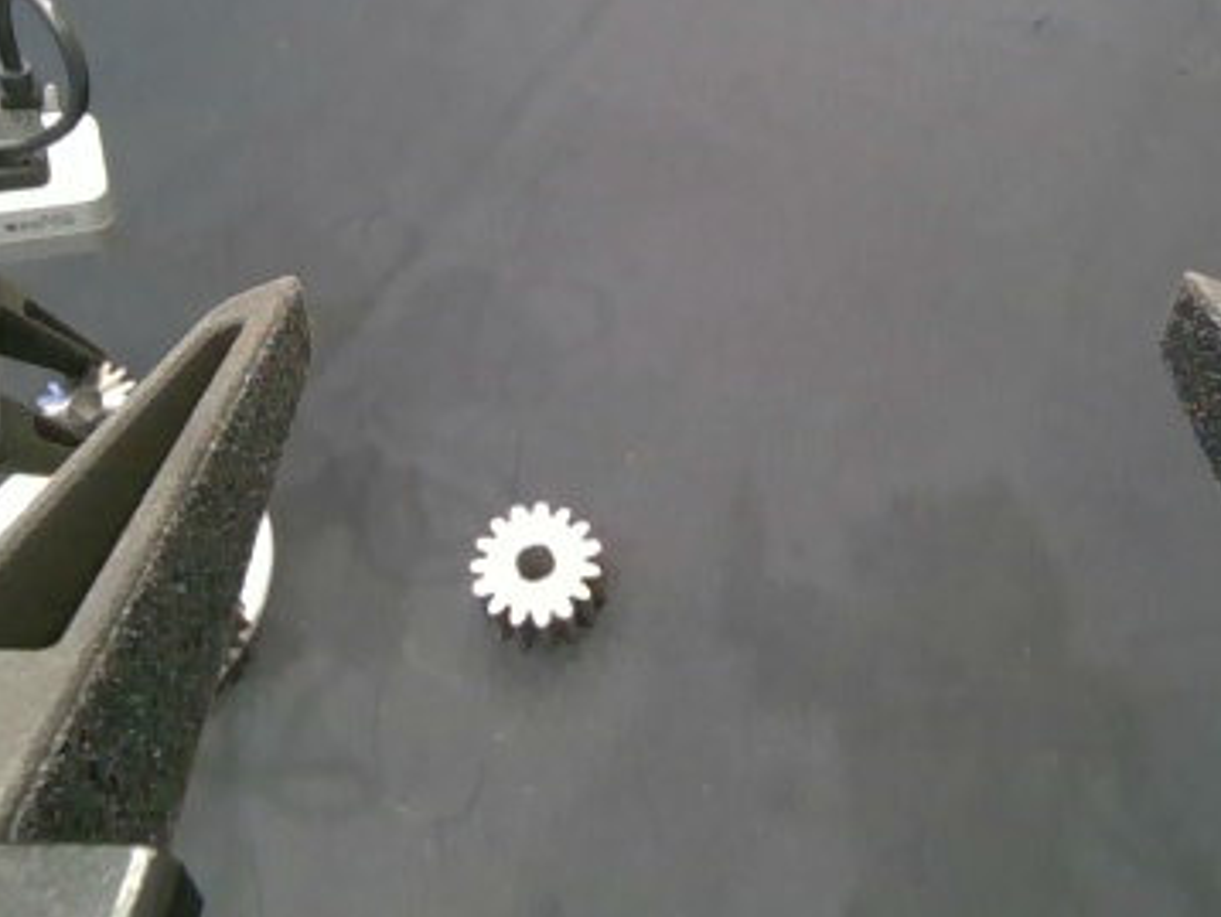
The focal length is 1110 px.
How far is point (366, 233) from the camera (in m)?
0.564
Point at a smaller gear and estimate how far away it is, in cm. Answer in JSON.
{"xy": [540, 577], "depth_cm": 45.3}
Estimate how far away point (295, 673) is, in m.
0.445
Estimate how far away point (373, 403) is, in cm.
51.0
